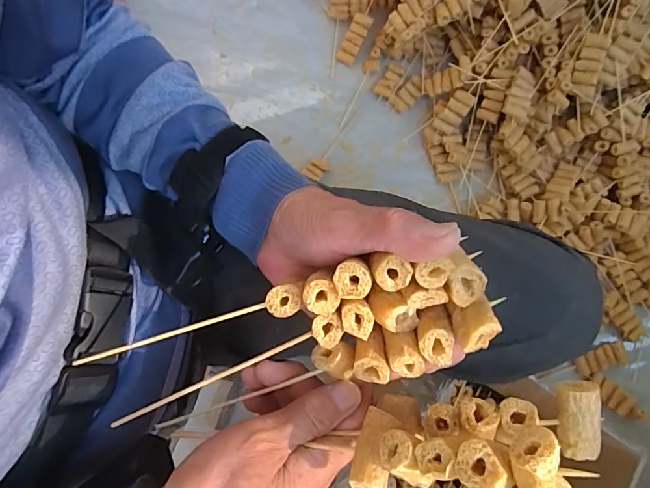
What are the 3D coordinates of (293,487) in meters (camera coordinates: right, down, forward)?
(-0.016, 0.122, 0.225)

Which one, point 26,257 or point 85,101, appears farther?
point 85,101

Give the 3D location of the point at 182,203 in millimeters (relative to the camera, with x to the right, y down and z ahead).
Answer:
(-98, -28, 309)

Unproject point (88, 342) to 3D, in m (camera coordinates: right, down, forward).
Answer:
(-0.144, 0.060, 0.274)

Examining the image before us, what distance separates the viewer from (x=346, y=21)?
0.911 metres

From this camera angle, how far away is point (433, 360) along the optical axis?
0.746 ft

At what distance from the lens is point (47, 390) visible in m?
0.261

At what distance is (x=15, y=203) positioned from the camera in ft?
0.754

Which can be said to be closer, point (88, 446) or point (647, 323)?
point (88, 446)

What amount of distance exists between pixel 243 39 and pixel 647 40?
72.5 centimetres

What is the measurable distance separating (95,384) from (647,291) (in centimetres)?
87.9

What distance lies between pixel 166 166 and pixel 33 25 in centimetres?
10.3

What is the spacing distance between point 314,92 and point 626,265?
25.52 inches

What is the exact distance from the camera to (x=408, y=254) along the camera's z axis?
0.208 meters

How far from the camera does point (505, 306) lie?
356 millimetres

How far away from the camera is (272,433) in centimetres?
23.1

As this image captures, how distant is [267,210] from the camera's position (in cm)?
26.7

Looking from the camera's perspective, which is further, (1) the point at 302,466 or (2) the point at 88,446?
(2) the point at 88,446

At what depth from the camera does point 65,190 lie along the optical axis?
267 millimetres

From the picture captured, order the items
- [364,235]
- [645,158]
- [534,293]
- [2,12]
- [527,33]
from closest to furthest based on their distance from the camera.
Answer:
1. [364,235]
2. [2,12]
3. [534,293]
4. [527,33]
5. [645,158]

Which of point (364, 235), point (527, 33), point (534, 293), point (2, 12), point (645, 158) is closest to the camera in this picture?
point (364, 235)

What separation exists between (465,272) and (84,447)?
0.890 ft

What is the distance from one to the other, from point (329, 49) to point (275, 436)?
83.4 cm
